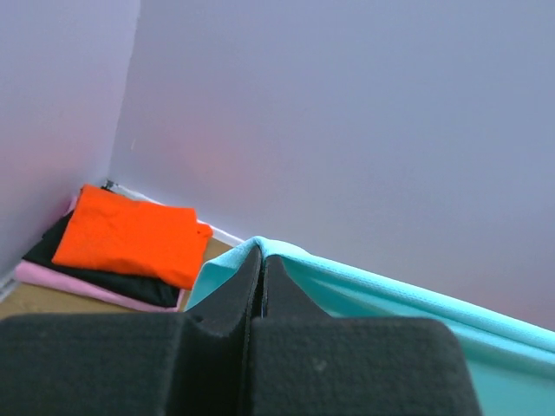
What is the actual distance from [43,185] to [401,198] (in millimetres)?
667

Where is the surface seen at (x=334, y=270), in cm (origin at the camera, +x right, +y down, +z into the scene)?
(2.3, 2.4, 14.1)

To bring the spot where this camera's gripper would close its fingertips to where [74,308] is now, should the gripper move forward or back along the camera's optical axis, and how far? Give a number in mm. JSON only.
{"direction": "forward", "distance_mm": 383}

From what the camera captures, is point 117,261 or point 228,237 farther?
point 228,237

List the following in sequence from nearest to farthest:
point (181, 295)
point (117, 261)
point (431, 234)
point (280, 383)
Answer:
point (280, 383) < point (117, 261) < point (181, 295) < point (431, 234)

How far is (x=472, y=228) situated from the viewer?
2.397ft

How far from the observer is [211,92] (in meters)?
0.66

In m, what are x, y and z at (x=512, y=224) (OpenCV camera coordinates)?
(0.493, 0.025, 0.710)

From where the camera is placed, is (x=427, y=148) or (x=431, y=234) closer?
(x=427, y=148)

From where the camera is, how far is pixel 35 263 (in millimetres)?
524

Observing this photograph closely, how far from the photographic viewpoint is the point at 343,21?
566 millimetres

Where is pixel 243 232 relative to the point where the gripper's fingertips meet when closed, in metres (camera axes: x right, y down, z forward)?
(-0.083, 0.031, 0.680)

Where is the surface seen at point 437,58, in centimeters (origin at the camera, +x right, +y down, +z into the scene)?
(26.9, -26.3, 57.4)

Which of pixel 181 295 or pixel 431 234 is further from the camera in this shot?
pixel 431 234

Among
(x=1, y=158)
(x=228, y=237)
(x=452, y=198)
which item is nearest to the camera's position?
(x=1, y=158)

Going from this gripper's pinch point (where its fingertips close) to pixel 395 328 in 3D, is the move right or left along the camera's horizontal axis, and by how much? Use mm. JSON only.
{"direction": "right", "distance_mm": 17}

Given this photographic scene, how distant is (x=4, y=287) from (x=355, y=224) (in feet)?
2.14

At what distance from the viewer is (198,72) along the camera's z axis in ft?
2.12

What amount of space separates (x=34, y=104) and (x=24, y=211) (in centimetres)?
18.3

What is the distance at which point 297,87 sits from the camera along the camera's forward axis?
632 millimetres

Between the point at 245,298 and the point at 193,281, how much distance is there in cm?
52.7

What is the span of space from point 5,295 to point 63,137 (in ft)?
0.84

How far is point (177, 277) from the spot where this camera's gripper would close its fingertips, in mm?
469

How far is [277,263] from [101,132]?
0.67 metres

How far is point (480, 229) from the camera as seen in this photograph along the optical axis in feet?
2.39

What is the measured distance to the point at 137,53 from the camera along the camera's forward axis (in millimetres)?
642

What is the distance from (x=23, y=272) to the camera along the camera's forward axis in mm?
518
